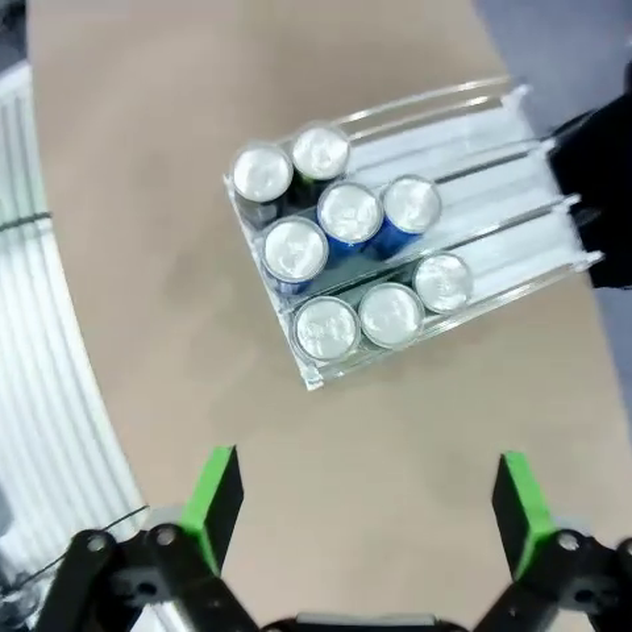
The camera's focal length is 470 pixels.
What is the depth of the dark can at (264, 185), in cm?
39.4
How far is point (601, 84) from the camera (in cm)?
159.3
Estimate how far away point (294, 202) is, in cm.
43.8
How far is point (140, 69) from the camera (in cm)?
47.4
